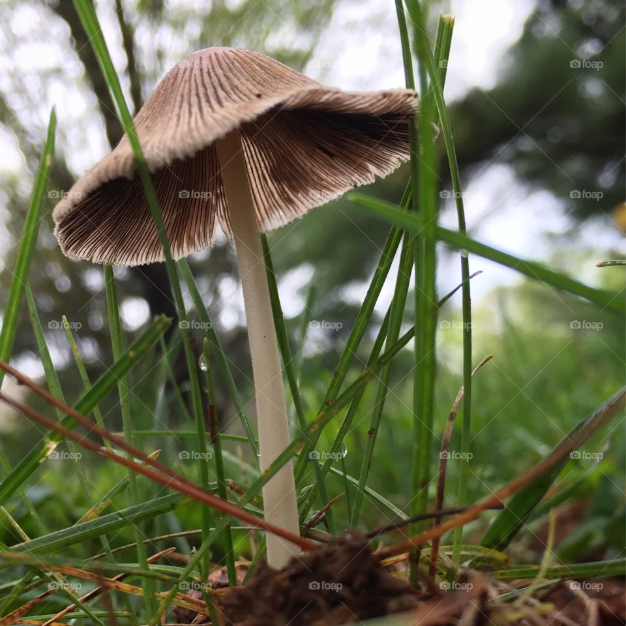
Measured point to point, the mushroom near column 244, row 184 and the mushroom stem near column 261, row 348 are 2.5 centimetres apart.
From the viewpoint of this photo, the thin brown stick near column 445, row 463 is 11.3 centimetres away.
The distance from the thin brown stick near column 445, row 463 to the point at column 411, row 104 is 4.8 centimetres.
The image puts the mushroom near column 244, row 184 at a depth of 12.7 centimetres.
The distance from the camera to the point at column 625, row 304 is 9.3 centimetres.
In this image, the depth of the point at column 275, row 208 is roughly 16.8 centimetres.
